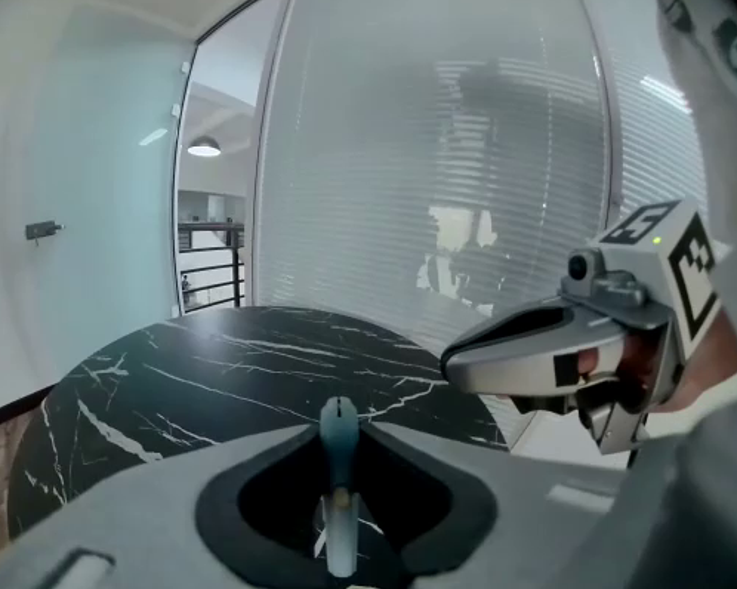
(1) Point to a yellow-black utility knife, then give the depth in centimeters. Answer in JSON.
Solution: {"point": null, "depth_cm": null}
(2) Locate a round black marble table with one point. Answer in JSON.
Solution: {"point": [210, 373]}
